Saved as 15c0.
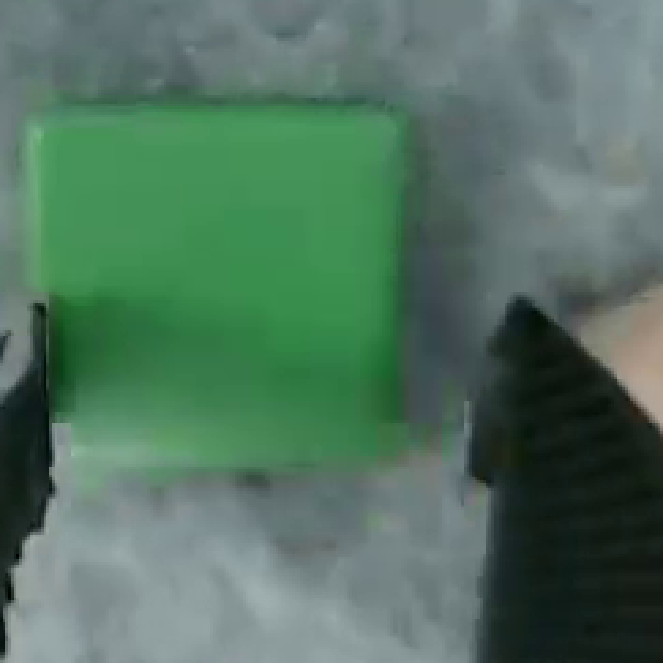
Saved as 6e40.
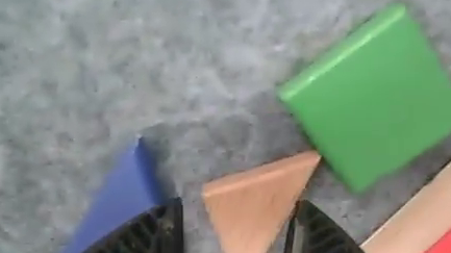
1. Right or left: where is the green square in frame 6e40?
right
